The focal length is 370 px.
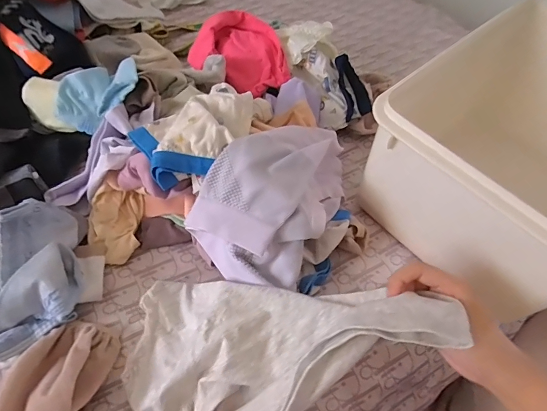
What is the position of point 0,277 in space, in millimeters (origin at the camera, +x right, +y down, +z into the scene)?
(-280, 74, 381)

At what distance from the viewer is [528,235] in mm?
313

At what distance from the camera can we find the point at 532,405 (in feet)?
1.021

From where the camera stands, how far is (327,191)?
1.535 feet

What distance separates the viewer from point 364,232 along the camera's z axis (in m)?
0.469

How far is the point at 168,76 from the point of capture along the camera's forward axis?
516mm

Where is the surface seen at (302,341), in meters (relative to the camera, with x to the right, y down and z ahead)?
(0.029, 0.134, 0.365)

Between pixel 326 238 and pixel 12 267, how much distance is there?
34.5cm

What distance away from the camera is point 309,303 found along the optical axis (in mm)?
377

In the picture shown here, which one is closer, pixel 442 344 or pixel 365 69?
pixel 442 344

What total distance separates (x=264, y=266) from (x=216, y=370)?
0.375 ft

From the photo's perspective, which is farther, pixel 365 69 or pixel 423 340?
pixel 365 69

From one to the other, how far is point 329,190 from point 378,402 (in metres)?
0.253

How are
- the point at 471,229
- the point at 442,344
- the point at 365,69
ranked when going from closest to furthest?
the point at 442,344 < the point at 471,229 < the point at 365,69

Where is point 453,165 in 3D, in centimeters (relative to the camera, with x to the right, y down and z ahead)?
(16.6, -3.7, 34.2)

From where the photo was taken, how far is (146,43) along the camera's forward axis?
645 millimetres

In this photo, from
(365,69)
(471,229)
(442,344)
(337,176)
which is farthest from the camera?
(365,69)

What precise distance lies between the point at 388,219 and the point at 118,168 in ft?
1.146

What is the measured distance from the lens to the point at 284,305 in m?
0.383

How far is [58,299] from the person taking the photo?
0.382 m

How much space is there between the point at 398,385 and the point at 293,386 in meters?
0.189

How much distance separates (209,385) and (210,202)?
185 mm

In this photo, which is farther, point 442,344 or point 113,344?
point 113,344
